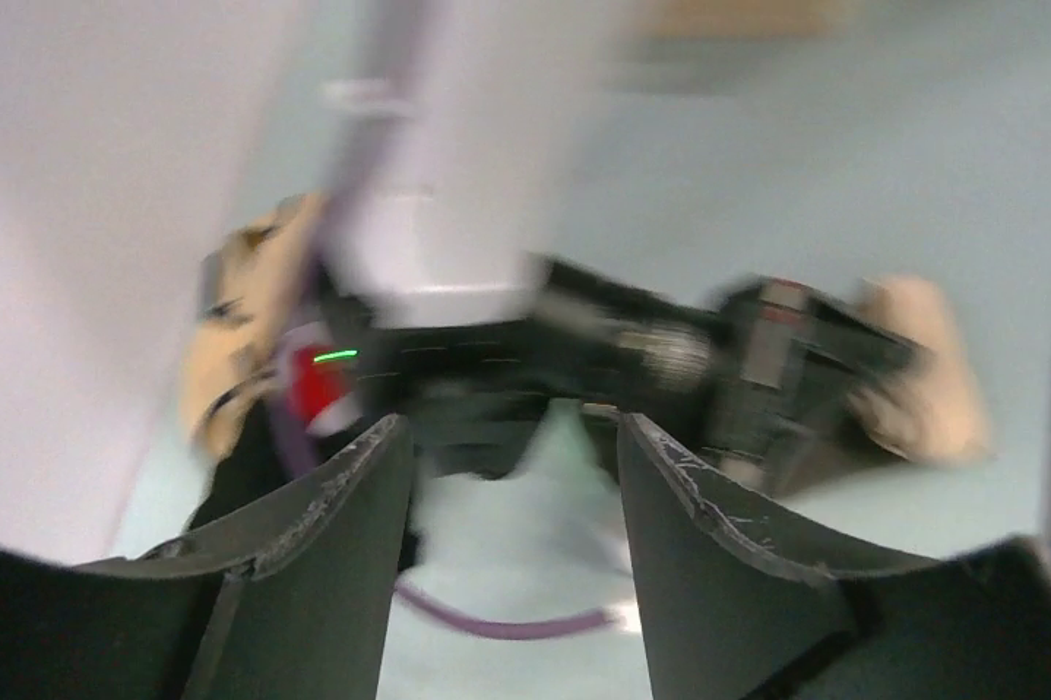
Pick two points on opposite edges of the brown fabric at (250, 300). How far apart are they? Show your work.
Actual size: about 22.6 cm
Edge pixels: (203, 447), (282, 204)
Size in pixels = sqrt((282 - 203)^2 + (447 - 204)^2) = 256 px
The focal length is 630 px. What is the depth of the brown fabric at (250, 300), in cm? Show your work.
Distance from the camera = focal length * actual size / size in pixels = 630 * 22.6 / 256 = 55.6 cm
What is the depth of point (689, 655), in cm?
8.8
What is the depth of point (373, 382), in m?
0.217
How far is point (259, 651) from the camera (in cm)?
6.4
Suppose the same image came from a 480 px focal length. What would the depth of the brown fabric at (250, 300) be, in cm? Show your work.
Distance from the camera = focal length * actual size / size in pixels = 480 * 22.6 / 256 = 42.4 cm
